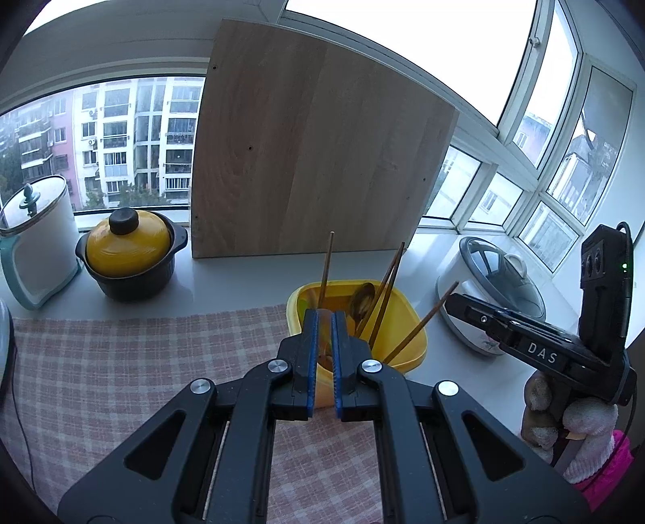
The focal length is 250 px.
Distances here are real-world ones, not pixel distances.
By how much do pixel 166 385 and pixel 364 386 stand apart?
0.291 meters

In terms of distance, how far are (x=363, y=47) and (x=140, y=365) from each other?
656 millimetres

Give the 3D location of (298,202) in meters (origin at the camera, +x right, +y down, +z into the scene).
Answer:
(-0.046, -0.097, 0.446)

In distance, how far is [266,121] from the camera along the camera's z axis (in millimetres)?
336

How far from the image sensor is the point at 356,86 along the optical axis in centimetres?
35.4

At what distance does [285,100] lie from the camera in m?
0.327

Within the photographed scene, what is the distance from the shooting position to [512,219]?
4.043 ft

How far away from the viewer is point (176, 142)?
0.392 meters

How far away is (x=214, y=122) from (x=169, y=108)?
0.492 feet

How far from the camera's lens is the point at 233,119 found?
31.3cm

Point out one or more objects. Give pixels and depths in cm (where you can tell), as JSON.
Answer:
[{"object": "white lidded canister", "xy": [38, 238]}, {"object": "windows", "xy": [115, 129]}, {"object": "yellow-lidded black pot", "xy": [129, 254], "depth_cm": 26.2}, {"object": "large wooden board", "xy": [319, 149], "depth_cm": 40.1}, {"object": "pink checked cloth", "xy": [121, 363]}]

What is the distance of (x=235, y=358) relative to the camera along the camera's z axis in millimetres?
301

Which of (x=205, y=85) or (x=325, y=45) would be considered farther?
(x=325, y=45)

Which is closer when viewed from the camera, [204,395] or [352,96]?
[204,395]

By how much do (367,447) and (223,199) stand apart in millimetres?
430

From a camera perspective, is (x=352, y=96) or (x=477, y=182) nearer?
(x=352, y=96)

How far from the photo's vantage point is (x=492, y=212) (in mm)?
1129

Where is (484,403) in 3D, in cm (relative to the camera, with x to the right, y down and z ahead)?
(30.7, 28.3, 33.5)
